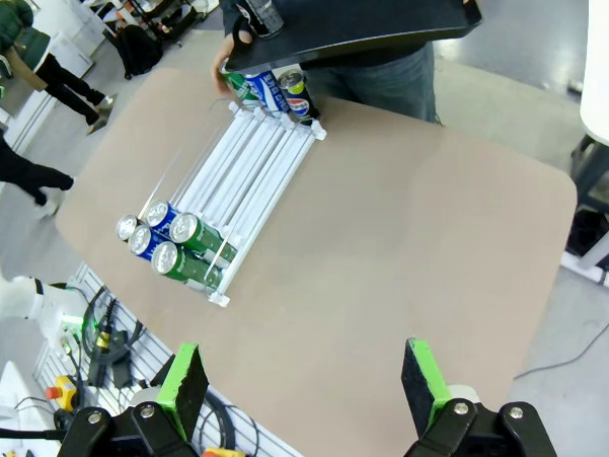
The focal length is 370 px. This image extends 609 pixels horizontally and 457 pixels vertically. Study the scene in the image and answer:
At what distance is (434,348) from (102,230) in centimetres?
79.6

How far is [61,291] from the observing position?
88.9 cm

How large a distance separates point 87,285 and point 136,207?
1.266ft

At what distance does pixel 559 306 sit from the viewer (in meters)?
1.15

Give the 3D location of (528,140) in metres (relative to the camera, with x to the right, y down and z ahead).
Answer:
(1.027, -0.409, 1.447)

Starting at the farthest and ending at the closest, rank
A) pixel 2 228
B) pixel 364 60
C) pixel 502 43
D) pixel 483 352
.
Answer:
pixel 2 228, pixel 502 43, pixel 364 60, pixel 483 352

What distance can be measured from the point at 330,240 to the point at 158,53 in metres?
2.86

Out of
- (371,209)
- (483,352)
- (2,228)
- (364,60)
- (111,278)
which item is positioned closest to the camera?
(483,352)

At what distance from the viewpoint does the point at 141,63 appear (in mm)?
2677

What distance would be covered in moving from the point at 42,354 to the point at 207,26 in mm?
2708

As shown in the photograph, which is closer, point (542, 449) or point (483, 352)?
point (542, 449)

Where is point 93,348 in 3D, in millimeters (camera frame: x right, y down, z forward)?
(-577, 324, 858)

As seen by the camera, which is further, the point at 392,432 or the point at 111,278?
the point at 111,278

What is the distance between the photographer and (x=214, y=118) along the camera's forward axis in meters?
0.83

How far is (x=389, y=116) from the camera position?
660 mm

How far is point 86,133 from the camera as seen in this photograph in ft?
9.08

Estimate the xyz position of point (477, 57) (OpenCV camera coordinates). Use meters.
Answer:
(0.940, -0.938, 1.710)

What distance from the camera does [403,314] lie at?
52.4cm

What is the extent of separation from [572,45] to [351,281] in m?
2.12

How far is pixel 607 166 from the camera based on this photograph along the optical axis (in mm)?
960

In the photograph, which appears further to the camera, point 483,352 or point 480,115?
point 480,115

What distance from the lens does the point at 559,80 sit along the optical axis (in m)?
1.50

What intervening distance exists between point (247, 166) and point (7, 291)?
0.67 metres
